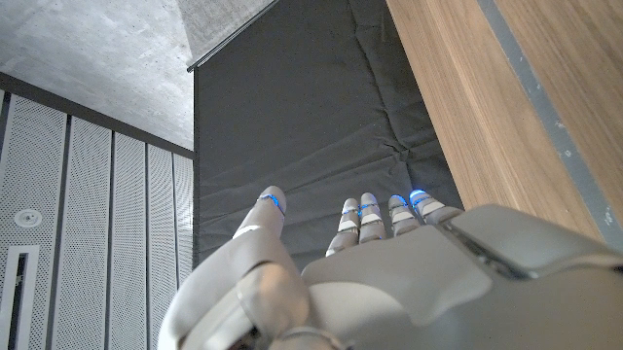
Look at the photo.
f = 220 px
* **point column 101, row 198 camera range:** 1.21 metres.
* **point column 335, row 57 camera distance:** 0.70 metres.
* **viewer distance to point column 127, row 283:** 1.21 metres.
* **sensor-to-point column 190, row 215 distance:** 1.72 metres.
